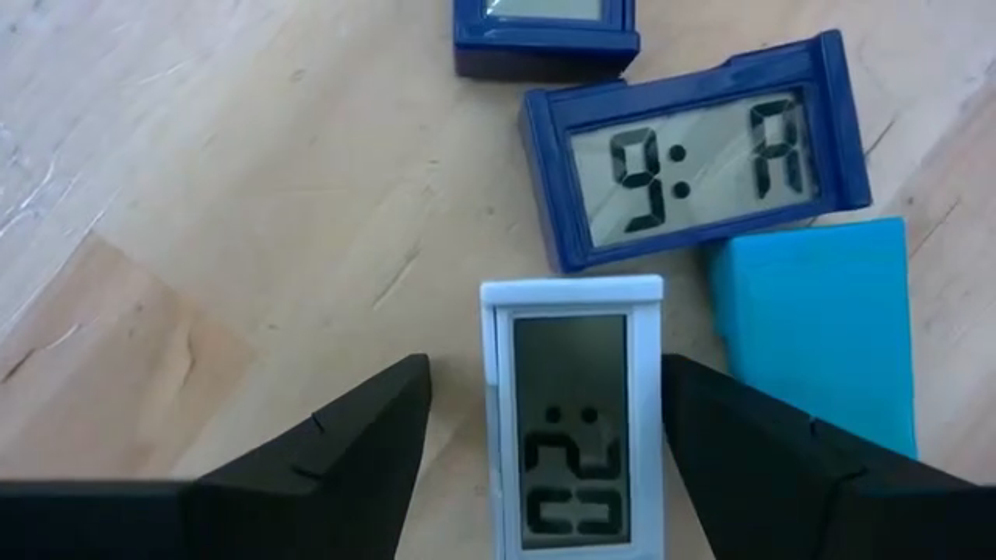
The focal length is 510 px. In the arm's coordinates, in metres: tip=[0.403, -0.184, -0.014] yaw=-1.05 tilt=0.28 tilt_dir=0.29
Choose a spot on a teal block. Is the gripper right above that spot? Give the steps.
Teal block: pixel (806, 285)
Spot straight below the gripper: (549, 372)
Gap right in the image ≈ 0.047 m
Gap up in the image ≈ 0.020 m
Image right, in the arm's axes = (cos(yaw), sin(yaw)) = (cos(-1.05), sin(-1.05)) = (0.498, -0.867)
Image up, in the arm's axes = (-sin(yaw), cos(yaw)) = (0.867, 0.498)
Move = gap right × image right + gap up × image up = 0.047 × (0.498, -0.867) + 0.020 × (0.867, 0.498) = (0.041, -0.031) m
Target = tip + move = (0.403, -0.184) + (0.041, -0.031) = (0.444, -0.215) m
Distance to move = √(0.041² + (-0.031)²) = 0.051 m
Lined up (within 0.02 m)? 0.051 ≥ 0.02, so no
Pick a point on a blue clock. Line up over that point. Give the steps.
Blue clock: pixel (704, 156)
Spot straight below the gripper: (549, 372)
Gap right in the image ≈ 0.028 m
Gap up in the image ≈ 0.045 m
Image right, in the arm's axes = (cos(yaw), sin(yaw)) = (cos(-1.05), sin(-1.05)) = (0.498, -0.867)
Image up, in the arm's axes = (-sin(yaw), cos(yaw)) = (0.867, 0.498)
Move = gap right × image right + gap up × image up = 0.028 × (0.498, -0.867) + 0.045 × (0.867, 0.498) = (0.053, -0.002) m
Target = tip + move = (0.403, -0.184) + (0.053, -0.002) = (0.456, -0.186) m
Distance to move = √(0.053² + (-0.002)²) = 0.053 m
Lined up before the move (within 0.02 m)? 0.053 ≥ 0.02, so no
